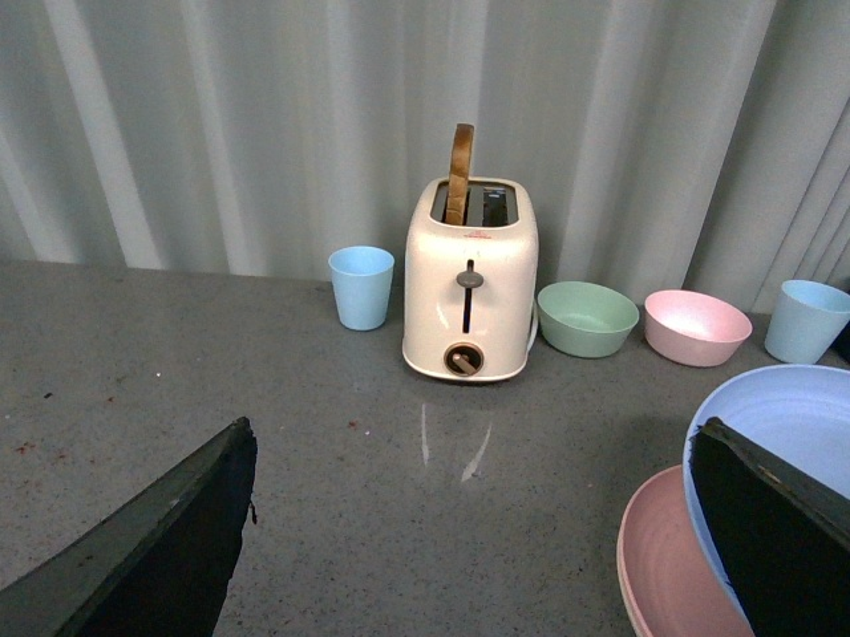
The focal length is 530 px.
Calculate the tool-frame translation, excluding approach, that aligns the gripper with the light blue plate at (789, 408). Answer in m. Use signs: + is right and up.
(0.24, -0.16)
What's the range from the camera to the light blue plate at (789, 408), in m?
0.36
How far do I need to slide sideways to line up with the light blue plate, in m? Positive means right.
0.24
